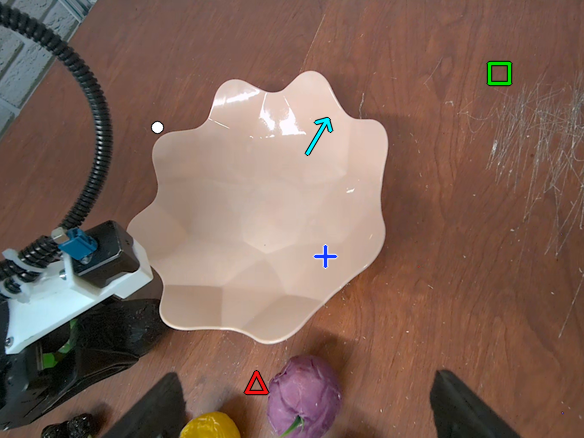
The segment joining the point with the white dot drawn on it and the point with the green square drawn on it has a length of 44.9 centimeters.
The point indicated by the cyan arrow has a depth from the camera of 30.1 centimeters.
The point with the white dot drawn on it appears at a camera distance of 44.3 centimeters.
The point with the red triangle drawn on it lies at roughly 27.3 centimeters from the camera.
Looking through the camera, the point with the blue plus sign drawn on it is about 26.9 centimeters away.
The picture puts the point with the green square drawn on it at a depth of 30.9 centimeters.
